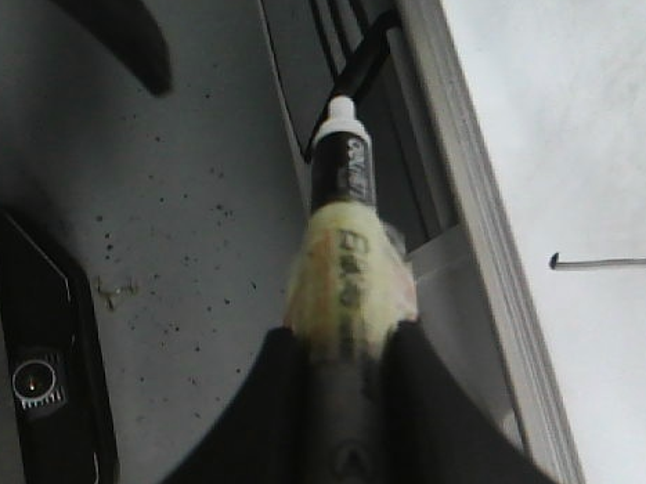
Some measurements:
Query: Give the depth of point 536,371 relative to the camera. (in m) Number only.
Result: 0.275
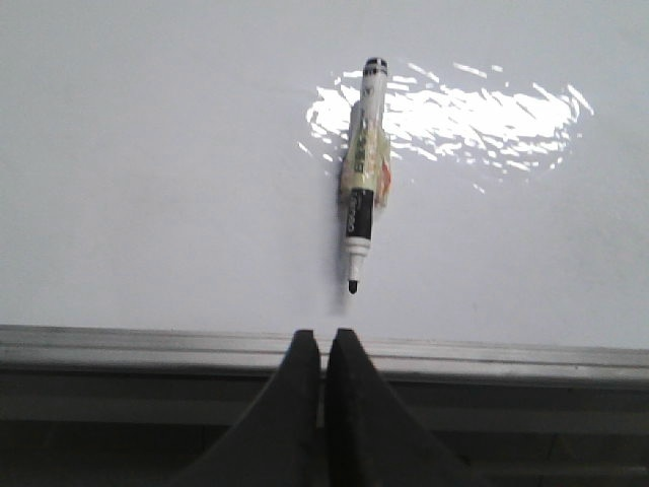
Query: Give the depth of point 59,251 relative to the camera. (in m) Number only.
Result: 0.276
